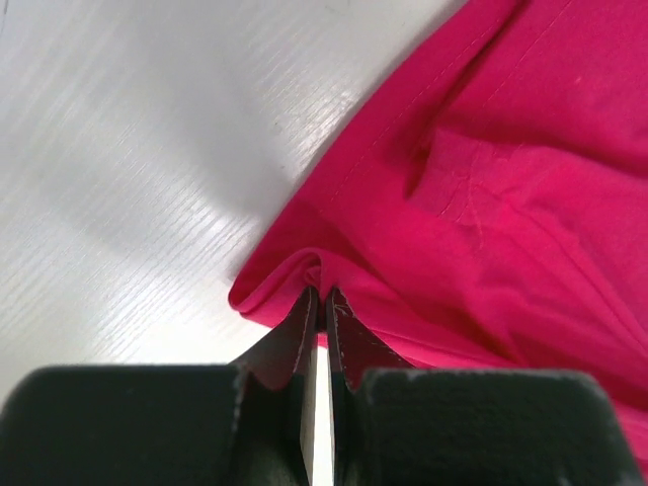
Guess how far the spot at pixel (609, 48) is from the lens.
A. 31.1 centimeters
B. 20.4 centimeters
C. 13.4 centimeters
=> C.
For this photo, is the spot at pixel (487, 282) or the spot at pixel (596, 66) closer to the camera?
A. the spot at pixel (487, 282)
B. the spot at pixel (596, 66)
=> B.
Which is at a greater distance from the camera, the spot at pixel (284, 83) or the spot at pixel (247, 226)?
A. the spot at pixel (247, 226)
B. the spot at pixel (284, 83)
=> A.
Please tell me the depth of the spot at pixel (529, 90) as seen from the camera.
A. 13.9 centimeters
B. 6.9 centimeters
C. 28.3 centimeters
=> A.
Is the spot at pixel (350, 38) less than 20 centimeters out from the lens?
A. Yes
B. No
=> A.
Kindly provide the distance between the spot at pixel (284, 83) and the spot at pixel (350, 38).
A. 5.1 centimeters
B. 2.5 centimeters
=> B.
